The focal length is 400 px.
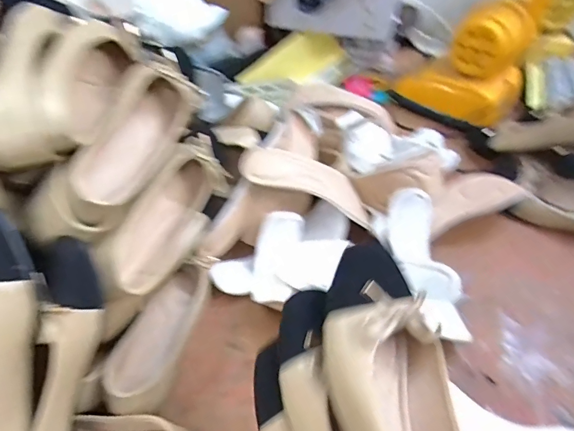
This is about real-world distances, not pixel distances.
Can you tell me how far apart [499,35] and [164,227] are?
2.075ft

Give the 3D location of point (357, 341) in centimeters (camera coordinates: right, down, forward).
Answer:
(4.9, 8.7, 27.6)

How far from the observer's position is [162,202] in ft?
1.49

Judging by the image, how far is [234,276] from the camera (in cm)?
53.1

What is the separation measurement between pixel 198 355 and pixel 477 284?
14.58 inches

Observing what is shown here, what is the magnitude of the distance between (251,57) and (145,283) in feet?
1.93

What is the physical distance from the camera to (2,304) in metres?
0.30

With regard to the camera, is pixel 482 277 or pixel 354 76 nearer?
pixel 482 277

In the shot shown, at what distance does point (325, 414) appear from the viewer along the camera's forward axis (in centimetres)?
27.9

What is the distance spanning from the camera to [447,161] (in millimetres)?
669

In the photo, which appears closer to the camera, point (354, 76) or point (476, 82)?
point (476, 82)

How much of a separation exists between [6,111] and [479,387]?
552 mm

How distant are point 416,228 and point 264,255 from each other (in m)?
0.21

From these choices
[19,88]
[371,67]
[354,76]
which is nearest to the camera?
[19,88]

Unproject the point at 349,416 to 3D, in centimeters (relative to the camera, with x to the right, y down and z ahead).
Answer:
(4.2, 13.4, 26.6)

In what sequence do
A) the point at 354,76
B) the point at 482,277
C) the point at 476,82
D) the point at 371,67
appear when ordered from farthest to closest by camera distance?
the point at 371,67
the point at 354,76
the point at 476,82
the point at 482,277

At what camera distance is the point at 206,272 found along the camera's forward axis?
20.39 inches

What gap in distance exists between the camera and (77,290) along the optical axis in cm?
33.5

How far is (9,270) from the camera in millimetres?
308

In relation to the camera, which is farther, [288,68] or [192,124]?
[288,68]

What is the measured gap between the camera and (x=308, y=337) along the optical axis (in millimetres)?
302

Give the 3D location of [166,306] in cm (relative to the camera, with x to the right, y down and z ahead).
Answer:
(-15.1, 11.4, 50.0)

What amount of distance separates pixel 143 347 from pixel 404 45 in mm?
928
